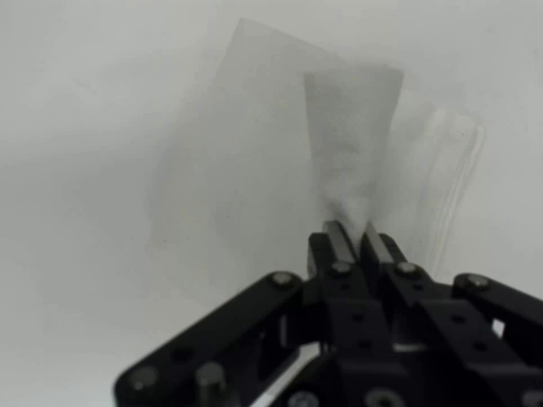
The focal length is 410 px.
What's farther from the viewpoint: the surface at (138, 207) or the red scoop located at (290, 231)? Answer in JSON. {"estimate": null}
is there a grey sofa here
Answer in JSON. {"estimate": false}
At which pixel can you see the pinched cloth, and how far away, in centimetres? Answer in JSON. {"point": [352, 107], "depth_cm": 16}
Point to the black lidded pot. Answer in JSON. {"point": null}
